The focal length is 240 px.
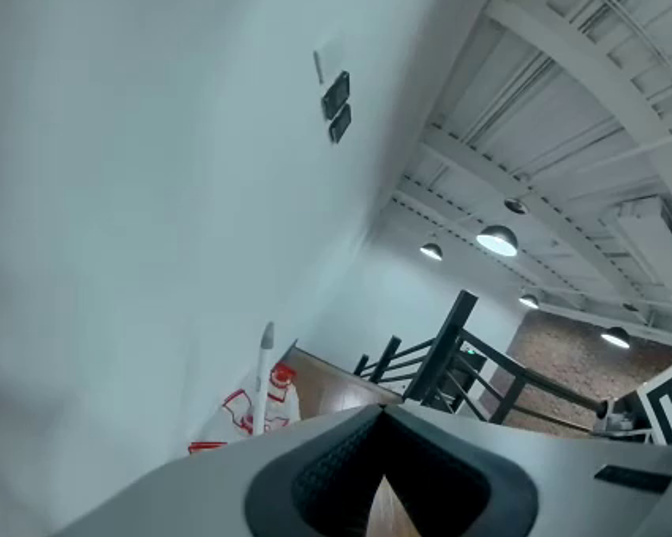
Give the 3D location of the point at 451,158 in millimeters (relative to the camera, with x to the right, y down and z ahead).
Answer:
(1280, -1301, 2406)

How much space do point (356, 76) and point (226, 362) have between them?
2.884ft

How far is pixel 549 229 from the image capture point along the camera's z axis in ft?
7.524

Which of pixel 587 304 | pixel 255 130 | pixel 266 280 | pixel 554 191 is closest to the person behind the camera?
pixel 255 130

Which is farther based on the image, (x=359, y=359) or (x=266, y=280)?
(x=359, y=359)

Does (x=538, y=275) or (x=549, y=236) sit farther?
(x=538, y=275)

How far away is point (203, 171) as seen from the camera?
299mm

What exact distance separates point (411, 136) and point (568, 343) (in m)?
5.637

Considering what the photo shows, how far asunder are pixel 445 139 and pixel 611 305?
4887mm

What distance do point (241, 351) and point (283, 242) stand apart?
416 millimetres

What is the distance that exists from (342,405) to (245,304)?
4.854 feet

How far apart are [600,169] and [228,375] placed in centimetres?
318.4

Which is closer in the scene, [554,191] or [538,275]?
[554,191]

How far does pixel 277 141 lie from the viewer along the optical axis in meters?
0.419

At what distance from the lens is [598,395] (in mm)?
2514

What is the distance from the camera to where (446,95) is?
1.930 m

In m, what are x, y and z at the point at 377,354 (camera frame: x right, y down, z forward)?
(0.868, 1.924, 5.044)

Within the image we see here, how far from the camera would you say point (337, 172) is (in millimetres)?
861

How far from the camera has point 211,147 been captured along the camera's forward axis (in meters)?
0.288

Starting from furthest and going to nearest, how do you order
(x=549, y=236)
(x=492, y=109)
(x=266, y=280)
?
(x=549, y=236), (x=492, y=109), (x=266, y=280)

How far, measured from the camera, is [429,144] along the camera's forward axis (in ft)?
8.030

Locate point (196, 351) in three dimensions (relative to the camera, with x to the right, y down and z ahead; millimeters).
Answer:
(-312, 177, 494)

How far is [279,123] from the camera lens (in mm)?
390
